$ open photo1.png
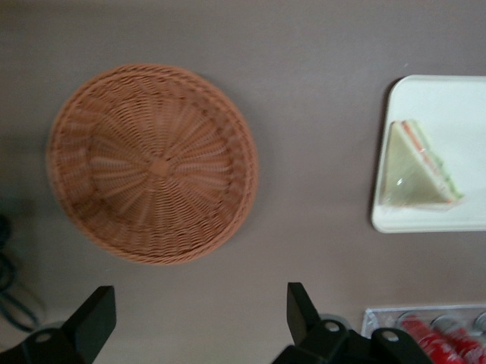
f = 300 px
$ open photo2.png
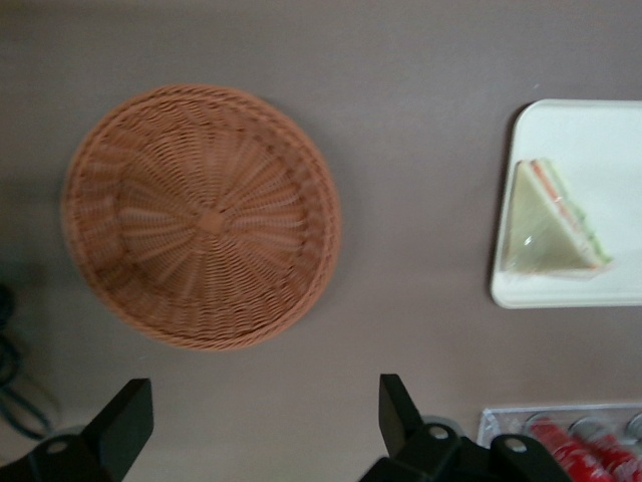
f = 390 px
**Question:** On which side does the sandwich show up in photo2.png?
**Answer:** right

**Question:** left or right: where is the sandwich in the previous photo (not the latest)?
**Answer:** right

